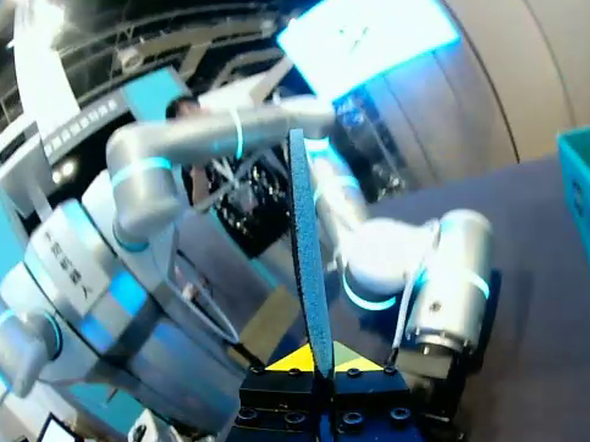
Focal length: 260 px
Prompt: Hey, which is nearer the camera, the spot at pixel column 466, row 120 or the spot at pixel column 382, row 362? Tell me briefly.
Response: It looks like the spot at pixel column 382, row 362 is nearer.

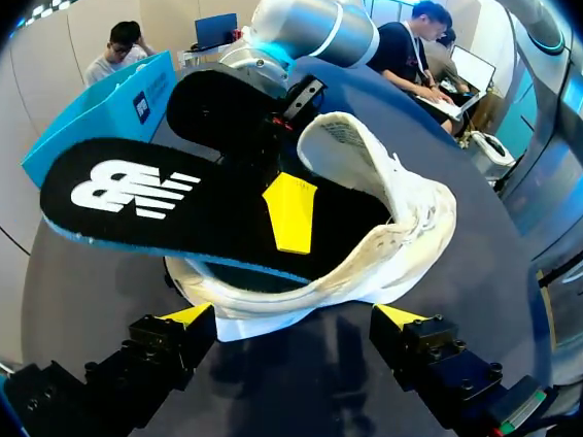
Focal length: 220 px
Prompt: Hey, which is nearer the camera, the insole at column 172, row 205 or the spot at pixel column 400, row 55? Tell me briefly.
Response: It looks like the insole at column 172, row 205 is nearer.

